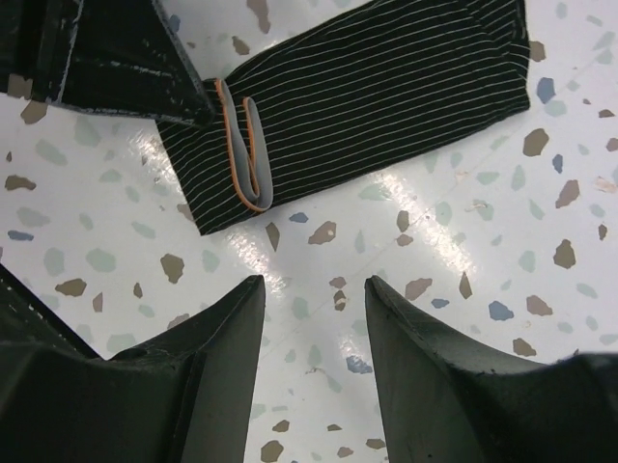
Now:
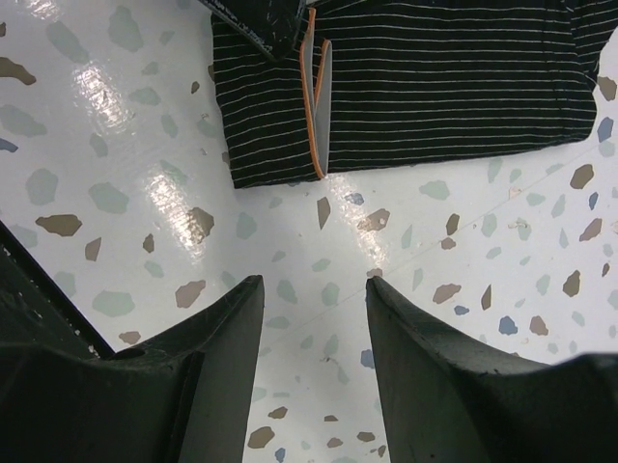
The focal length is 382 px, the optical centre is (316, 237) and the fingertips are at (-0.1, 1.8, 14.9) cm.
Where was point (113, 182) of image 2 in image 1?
[101, 247]
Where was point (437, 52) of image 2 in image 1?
[346, 75]
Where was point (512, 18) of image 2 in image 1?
[406, 25]
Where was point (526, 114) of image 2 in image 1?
[452, 101]
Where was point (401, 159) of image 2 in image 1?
[343, 175]
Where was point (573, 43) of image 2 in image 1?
[478, 25]
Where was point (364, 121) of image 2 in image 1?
[298, 152]
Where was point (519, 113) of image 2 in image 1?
[444, 103]
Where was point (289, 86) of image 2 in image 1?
[217, 144]
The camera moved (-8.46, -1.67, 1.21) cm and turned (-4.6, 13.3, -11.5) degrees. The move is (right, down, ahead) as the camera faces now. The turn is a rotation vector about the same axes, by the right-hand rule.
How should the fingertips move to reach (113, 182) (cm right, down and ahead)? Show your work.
In image 1: (101, 247)
Lens distortion: small
Corrected for the turn = (101, 247) rotated by (4.6, -13.3, 11.5) degrees = (-31, 154)
Parallax in x = -31 - 113 = -144 px
Pixels from centre = -31 - 316 = -347 px
Depth = (focal length * move right - pixels from centre * move ahead) / parallax = (382 * (-8.46) - (-347) * 1.21) / (-144) = (-3231.72 - (-419.87)) / (-144) = -2811.85 / (-144) = 19.5 cm
Right of the camera = (x - centre x) * depth / focal length = (113 - 316) * 19.5 / 382 = -10.4 cm
Down from the camera = (y - centre y) * depth / focal length = (182 - 237) * 19.5 / 382 = -2.8 cm
Offset = (right, down, depth) - fingertips = (-10.4, -2.8, 19.5) - (-0.1, 1.8, 14.9) = (-10.3, -4.6, 4.6) cm
Between the fingers? no
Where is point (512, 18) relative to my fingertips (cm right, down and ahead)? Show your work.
In image 1: (406, 25)
Lens distortion: small
Corrected for the turn = (406, 25) rotated by (4.6, -13.3, 11.5) degrees = (362, 7)
Parallax in x = 362 - 512 = -150 px
Pixels from centre = 362 - 316 = 46 px
Depth = (focal length * move right - pixels from centre * move ahead) / parallax = (382 * (-8.46) - 46 * 1.21) / (-150) = (-3231.72 - 55.66) / (-150) = -3287.38 / (-150) = 21.9 cm
Right of the camera: about 11.4 cm
Down from the camera: about -12.8 cm
Offset = (right, down, depth) - fingertips = (11.4, -12.8, 21.9) - (-0.1, 1.8, 14.9) = (11.5, -14.6, 7.0) cm
Between the fingers? no
